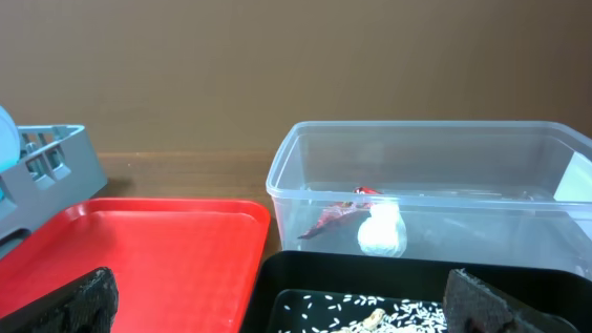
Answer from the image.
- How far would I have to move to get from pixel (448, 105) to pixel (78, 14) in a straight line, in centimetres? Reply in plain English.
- From pixel (448, 105) to pixel (78, 14) it is 66.0 centimetres.
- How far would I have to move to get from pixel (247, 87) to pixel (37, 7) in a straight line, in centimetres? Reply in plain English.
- From pixel (247, 87) to pixel (37, 7) it is 39.6 centimetres.
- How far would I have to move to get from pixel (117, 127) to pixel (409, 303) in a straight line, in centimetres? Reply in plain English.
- From pixel (117, 127) to pixel (409, 303) it is 61.1 centimetres.
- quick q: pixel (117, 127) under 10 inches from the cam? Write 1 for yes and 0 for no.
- 0
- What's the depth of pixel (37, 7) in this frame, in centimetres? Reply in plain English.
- The camera is separated from pixel (37, 7) by 56.9 centimetres.
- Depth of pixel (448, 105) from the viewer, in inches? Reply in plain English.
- From the viewpoint of this photo, pixel (448, 105) is 23.0 inches away.
